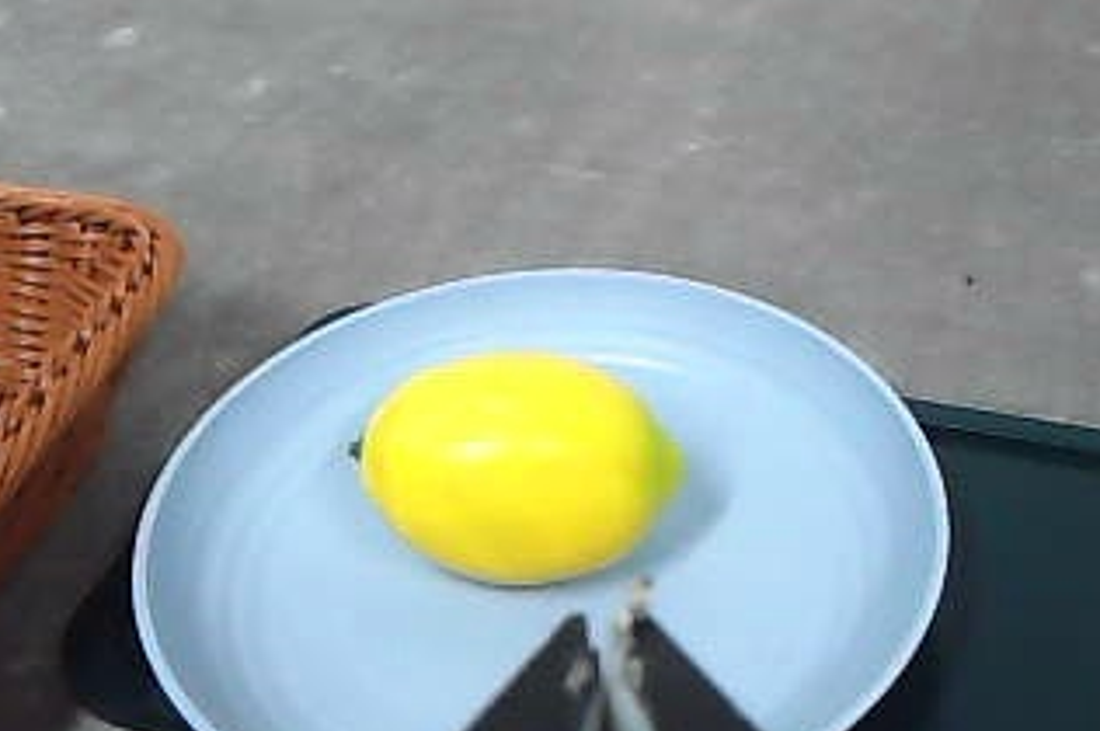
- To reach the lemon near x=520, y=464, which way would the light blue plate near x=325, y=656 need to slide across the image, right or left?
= right
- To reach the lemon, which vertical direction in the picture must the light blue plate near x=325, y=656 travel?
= up
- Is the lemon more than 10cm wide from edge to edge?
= No.
